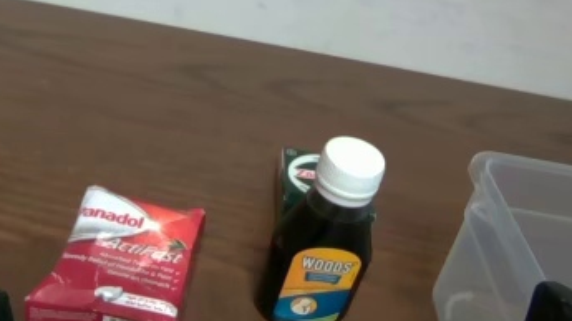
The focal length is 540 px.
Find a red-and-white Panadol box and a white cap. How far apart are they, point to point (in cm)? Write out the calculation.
Red-and-white Panadol box: at (105, 303), depth: about 24.6 cm
White cap: at (350, 166), depth: about 24.5 cm
Offset in the image plane: about 12.9 cm
Depth offset = 24.6 - 24.5 = 0.1 cm
Straight-line distance = sqrt(offset in the image plane^2 + depth offset^2) = sqrt(12.9^2 + 0.1^2) = 12.9 cm
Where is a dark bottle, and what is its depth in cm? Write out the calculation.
Position in the image: (322, 237)
Edge pixels: (285, 216), (370, 257)
Span in pixels = sqrt((370 - 285)^2 + (257 - 216)^2) = 94 px
Physical span: about 4.7 cm
Depth = focal length * physical span / span in pixels = 540 * 4.7 / 94 = 27.0 cm
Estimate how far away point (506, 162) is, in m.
0.29
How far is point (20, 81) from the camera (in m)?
0.45
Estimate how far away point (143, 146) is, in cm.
41.0
